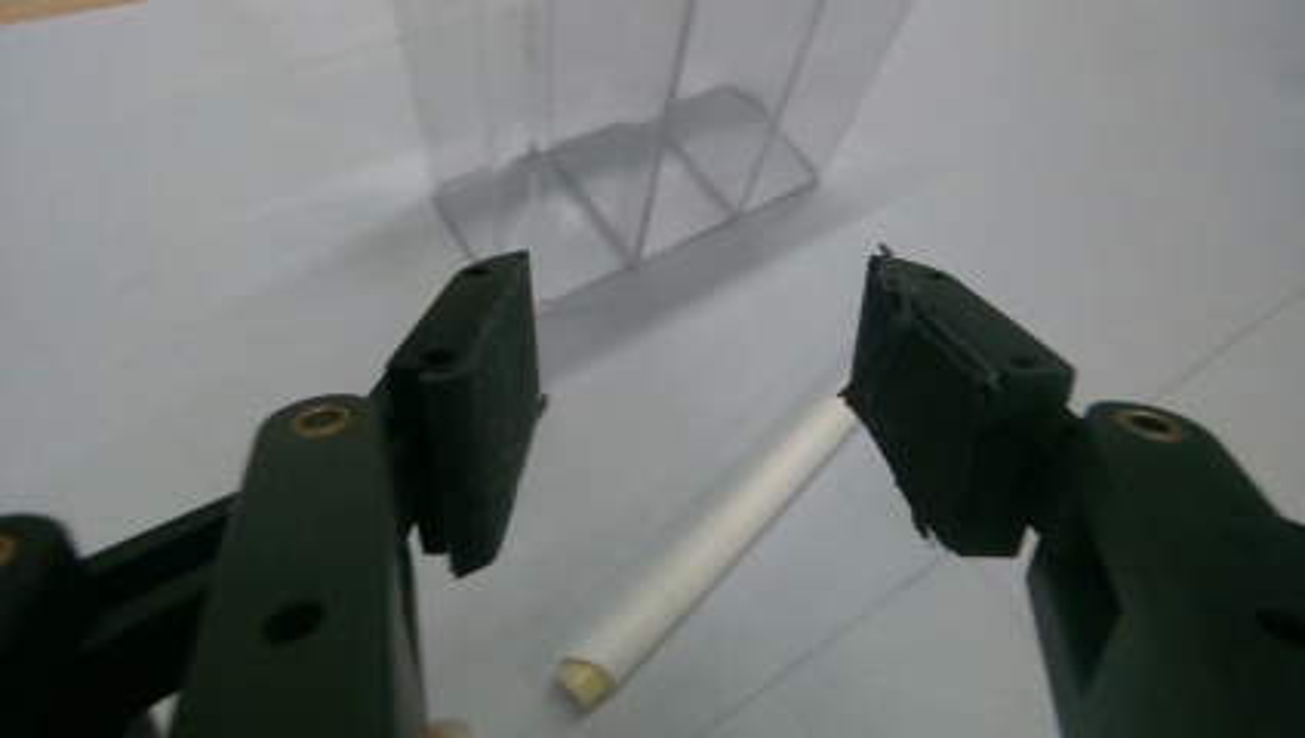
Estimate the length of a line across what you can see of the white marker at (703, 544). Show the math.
Physical size ≈ 1.3 cm
Endpoints: (689, 531), (727, 567)
Apparent size = √((727 − 689)² + (567 − 531)²) = 52 px
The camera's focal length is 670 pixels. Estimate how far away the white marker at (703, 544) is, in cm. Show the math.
Distance = focal length × physical size ÷ apparent size = 670 × 1.3 ÷ 52 = 16.8 cm
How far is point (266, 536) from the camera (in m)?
0.062
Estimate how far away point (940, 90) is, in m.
0.274
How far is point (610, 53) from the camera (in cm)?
14.4
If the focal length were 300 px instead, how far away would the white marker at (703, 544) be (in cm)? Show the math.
Distance = focal length × physical size ÷ apparent size = 300 × 1.3 ÷ 52 = 7.5 cm
